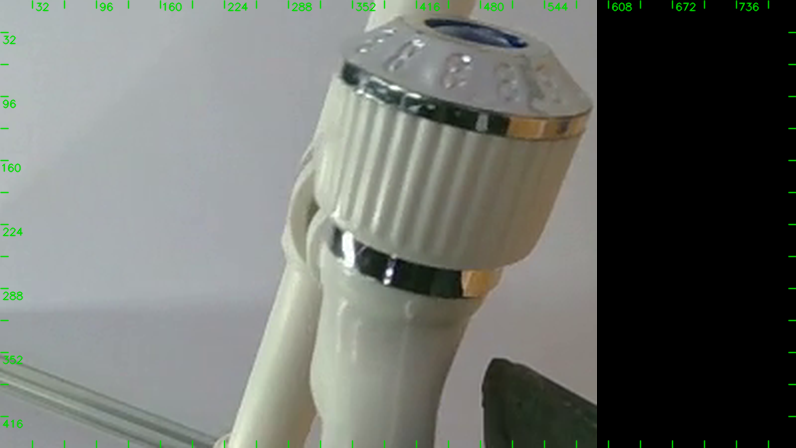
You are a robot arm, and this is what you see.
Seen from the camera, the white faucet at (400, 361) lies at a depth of 138 mm.
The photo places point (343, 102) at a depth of 131 mm.
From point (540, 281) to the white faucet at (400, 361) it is 574 mm.
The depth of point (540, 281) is 685 mm.
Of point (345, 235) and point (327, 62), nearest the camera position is point (345, 235).
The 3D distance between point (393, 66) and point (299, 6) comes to 479 mm.
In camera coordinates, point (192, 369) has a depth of 909 mm.
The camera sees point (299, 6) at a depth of 590 mm.
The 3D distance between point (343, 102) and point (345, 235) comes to 20 mm.
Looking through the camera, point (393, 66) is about 127 mm away.
